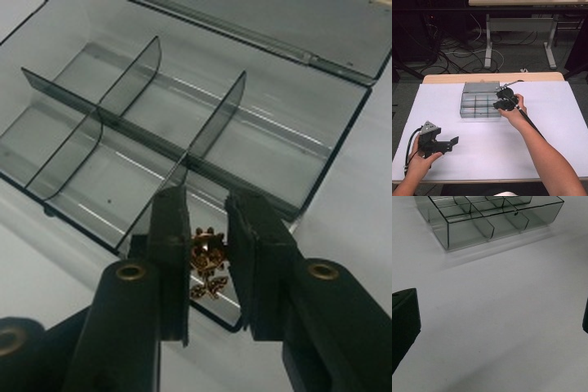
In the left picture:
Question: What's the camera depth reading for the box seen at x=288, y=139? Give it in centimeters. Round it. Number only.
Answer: 20

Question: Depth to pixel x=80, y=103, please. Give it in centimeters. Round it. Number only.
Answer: 20

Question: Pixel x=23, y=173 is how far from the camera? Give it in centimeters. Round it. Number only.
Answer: 20

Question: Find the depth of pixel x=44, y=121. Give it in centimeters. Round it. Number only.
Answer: 22

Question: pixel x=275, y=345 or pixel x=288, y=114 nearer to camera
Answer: pixel x=275, y=345

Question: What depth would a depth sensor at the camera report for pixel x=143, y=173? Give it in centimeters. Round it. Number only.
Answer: 20

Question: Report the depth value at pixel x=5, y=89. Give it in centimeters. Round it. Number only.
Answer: 20

